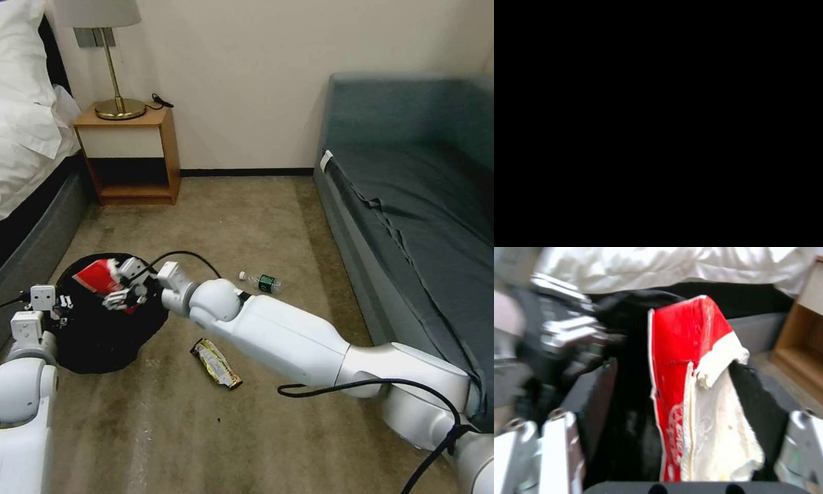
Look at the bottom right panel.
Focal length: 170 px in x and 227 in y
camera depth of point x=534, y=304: 0.161 m.
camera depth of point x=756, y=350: 1.025 m.
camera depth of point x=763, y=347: 1.038 m.
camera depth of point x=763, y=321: 0.942 m.
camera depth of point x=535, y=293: 0.172 m.
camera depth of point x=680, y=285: 0.658 m.
